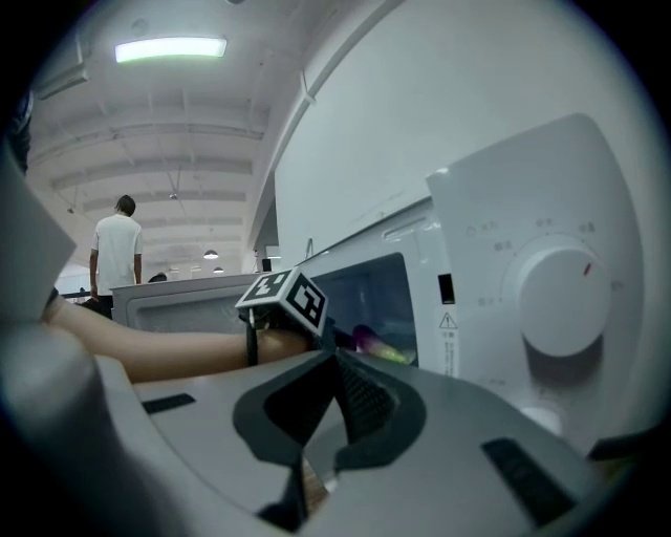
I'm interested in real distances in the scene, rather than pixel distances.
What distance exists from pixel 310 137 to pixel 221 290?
3.928 feet

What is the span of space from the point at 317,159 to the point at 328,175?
21.7cm

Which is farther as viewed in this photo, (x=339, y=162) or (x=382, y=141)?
(x=339, y=162)

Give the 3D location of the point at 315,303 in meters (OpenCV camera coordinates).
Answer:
(-0.026, 0.039, 0.181)

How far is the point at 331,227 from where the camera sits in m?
0.80

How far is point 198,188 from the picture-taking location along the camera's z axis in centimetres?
308.3

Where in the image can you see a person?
(115, 253)

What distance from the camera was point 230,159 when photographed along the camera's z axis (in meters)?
2.69

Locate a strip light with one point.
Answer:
(169, 49)

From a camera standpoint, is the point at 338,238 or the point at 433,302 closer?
the point at 433,302

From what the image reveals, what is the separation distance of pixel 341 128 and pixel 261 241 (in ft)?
13.04

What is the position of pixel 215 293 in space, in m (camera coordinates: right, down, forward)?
(-0.215, 0.040, 0.238)

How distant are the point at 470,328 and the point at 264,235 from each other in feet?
13.68

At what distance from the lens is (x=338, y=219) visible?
750 millimetres

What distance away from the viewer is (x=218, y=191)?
3.51 meters

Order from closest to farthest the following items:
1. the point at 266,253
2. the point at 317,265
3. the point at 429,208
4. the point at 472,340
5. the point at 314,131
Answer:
the point at 472,340, the point at 429,208, the point at 317,265, the point at 314,131, the point at 266,253

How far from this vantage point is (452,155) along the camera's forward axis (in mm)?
315

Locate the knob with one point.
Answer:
(561, 300)

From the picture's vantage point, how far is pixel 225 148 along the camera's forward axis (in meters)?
2.36

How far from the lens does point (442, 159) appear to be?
0.34m
